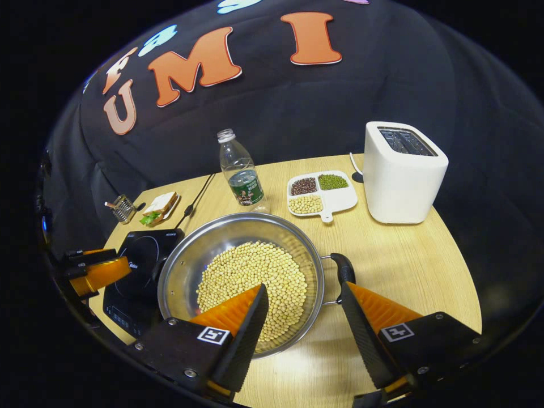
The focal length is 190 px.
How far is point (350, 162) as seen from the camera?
486 mm

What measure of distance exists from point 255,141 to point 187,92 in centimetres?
33.7

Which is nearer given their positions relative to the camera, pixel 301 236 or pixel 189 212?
pixel 301 236

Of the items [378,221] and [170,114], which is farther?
[170,114]

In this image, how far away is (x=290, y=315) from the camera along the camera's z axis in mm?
187

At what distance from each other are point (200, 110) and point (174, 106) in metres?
0.110

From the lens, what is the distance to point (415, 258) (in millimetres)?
205

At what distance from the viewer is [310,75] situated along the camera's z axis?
40.1 centimetres

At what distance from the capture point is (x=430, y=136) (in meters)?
0.414

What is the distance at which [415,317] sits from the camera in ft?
0.192

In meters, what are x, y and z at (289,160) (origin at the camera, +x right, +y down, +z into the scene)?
(0.061, -0.176, 0.630)

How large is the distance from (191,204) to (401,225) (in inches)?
19.82

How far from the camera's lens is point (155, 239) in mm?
342

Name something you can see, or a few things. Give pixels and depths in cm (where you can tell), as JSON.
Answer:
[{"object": "pot", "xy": [221, 238], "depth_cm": 30.8}, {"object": "plastic bottle", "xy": [241, 169], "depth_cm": 30.3}, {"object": "cooktop", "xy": [136, 272]}, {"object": "white toaster", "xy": [402, 173], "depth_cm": 20.2}]

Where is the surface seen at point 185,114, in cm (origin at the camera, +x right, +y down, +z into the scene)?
(-32.4, -35.6, 52.2)

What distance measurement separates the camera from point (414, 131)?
25.5 centimetres

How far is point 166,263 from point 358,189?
1.379 feet

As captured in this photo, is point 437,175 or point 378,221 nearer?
point 437,175
